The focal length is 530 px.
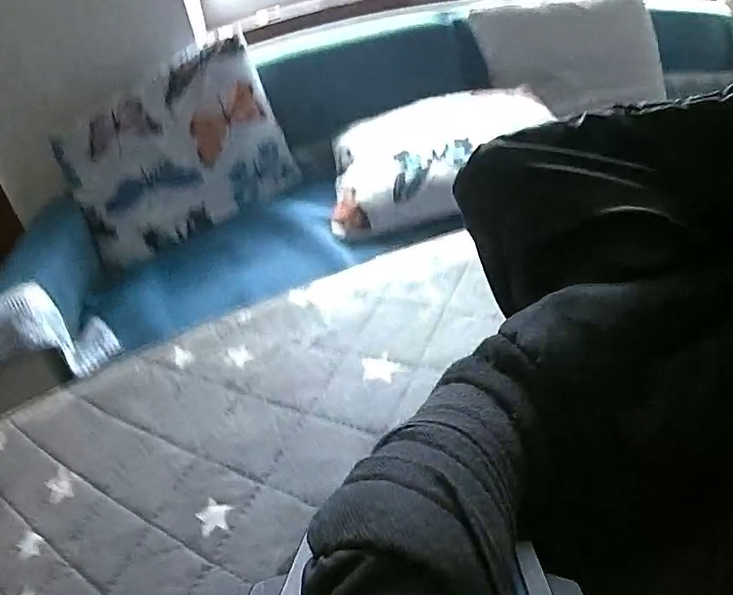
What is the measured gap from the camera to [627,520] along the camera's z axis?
139 mm

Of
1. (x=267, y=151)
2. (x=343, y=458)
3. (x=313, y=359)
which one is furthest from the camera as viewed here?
(x=267, y=151)

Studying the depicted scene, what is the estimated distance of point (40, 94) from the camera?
1.29 m

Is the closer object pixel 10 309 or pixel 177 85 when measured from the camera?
pixel 10 309

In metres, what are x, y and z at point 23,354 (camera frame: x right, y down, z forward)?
(-0.655, 0.074, 0.840)

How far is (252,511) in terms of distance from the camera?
29.3cm

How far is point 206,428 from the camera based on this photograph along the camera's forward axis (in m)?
0.35

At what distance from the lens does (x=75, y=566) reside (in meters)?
0.28

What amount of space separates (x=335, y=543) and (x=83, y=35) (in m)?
1.66

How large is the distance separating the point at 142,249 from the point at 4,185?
64.1 cm

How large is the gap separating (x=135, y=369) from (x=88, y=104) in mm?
1302

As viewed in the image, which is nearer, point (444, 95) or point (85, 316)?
point (85, 316)

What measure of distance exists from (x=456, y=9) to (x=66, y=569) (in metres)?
1.67

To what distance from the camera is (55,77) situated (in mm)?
1279

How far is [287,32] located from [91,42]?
62.3 cm

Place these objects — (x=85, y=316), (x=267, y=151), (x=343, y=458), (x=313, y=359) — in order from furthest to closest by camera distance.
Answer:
1. (x=267, y=151)
2. (x=85, y=316)
3. (x=313, y=359)
4. (x=343, y=458)

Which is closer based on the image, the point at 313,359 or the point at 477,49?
the point at 313,359

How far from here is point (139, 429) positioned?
0.37 metres

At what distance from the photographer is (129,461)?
34.6cm

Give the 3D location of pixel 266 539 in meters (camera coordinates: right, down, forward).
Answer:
(-0.061, 0.137, 0.276)

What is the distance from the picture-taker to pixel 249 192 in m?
1.39

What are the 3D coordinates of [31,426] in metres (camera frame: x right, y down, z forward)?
(-0.317, 0.103, 0.409)

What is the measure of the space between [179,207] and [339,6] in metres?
0.85
